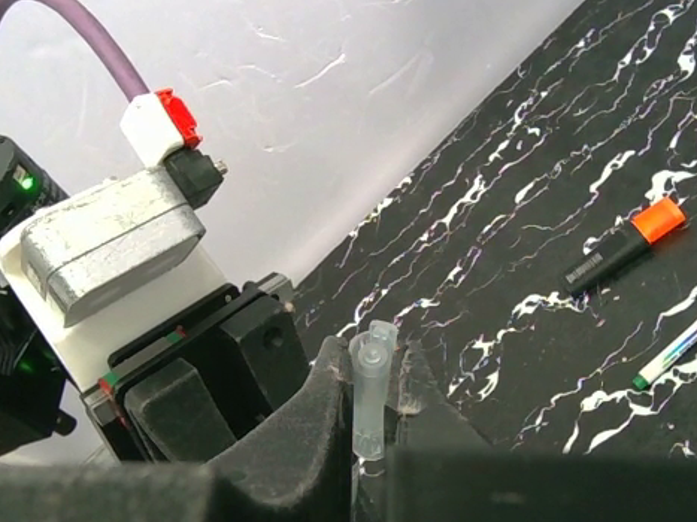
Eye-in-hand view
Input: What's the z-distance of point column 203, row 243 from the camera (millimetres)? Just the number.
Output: 706
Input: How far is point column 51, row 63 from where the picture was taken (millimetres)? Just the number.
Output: 572
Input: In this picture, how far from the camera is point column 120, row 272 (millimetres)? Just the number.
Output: 176
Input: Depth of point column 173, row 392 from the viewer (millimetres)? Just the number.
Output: 202
